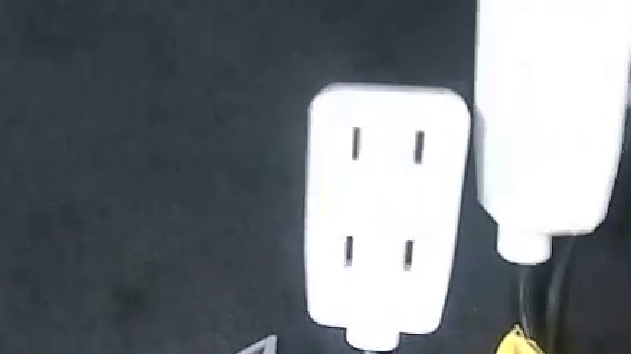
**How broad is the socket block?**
Roughly 2.8 cm.

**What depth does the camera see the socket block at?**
Roughly 12.2 cm.

